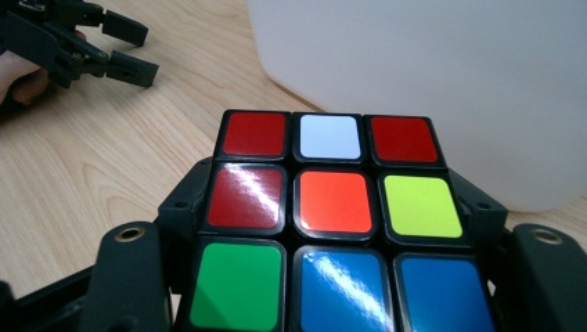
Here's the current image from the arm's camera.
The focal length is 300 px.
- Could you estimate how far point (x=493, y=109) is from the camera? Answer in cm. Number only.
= 13.6
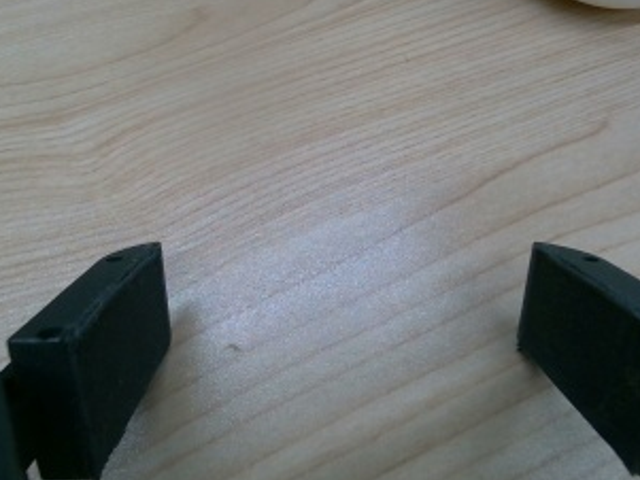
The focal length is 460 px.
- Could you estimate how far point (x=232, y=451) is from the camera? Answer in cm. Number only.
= 9.7
